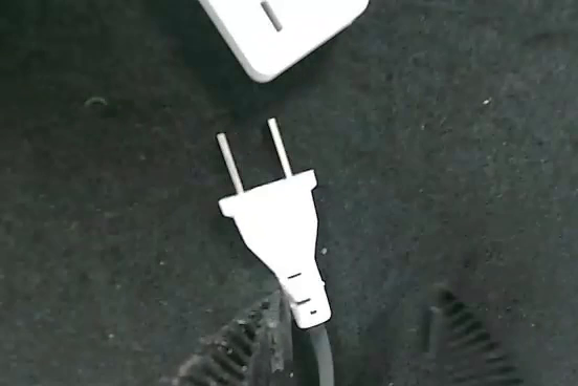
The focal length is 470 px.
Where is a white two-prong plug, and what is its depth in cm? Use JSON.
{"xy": [273, 214], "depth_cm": 11.4}
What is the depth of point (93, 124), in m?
0.115
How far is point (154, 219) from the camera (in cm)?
12.3
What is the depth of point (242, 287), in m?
0.133
